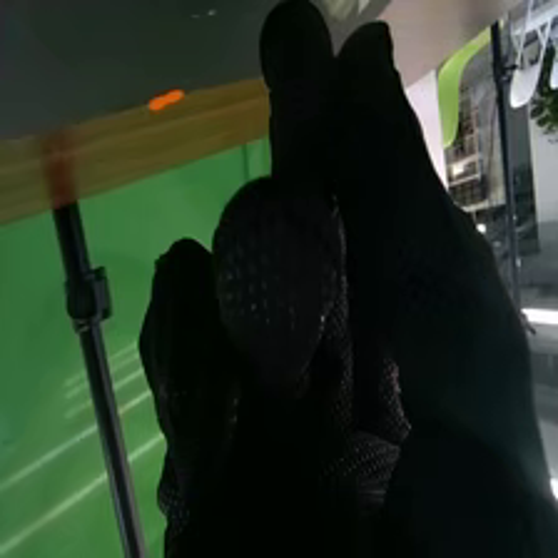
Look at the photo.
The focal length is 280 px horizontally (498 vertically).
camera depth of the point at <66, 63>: 5.1 inches
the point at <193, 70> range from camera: 6.9 inches
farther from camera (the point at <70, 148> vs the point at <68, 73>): the point at <70, 148>
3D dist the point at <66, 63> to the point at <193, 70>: 2.6 inches
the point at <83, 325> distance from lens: 11.1 inches
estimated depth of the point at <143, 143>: 8.9 inches
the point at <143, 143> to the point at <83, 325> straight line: 5.4 inches
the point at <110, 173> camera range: 9.9 inches
